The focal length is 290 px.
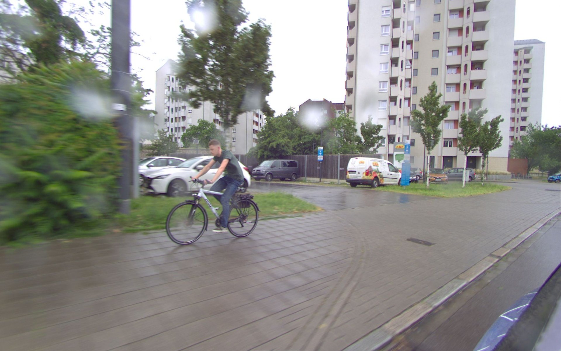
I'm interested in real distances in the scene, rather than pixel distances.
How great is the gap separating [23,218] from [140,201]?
4275 mm

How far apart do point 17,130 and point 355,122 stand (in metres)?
40.9

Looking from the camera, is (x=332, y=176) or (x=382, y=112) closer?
(x=332, y=176)

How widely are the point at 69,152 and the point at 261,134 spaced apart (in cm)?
2577

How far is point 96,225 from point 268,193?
21.9 feet

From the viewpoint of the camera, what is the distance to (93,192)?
5284 millimetres

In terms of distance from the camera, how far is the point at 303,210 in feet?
27.6

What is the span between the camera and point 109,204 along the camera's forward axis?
593cm

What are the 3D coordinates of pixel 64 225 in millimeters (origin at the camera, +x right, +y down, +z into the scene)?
(-3499, 854, 4789)

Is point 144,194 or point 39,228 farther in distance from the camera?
point 144,194

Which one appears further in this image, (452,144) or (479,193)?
(452,144)

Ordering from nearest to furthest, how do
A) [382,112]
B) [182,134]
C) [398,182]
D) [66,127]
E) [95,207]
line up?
[66,127], [95,207], [398,182], [382,112], [182,134]

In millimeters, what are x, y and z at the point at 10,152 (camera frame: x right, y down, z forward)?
(-3979, -287, 4330)

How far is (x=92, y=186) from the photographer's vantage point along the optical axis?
4974 millimetres

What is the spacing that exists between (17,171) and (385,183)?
17.6 metres

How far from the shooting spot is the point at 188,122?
7742cm

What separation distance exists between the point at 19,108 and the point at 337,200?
29.2 feet

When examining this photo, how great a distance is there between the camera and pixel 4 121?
440 cm

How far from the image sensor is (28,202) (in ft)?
14.5

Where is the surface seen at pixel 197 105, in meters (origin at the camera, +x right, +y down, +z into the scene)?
(-2.30, -1.87, 8.46)

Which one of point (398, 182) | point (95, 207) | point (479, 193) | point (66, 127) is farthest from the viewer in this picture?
point (398, 182)

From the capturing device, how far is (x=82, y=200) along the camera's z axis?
4851 mm

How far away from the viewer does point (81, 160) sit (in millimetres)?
4909
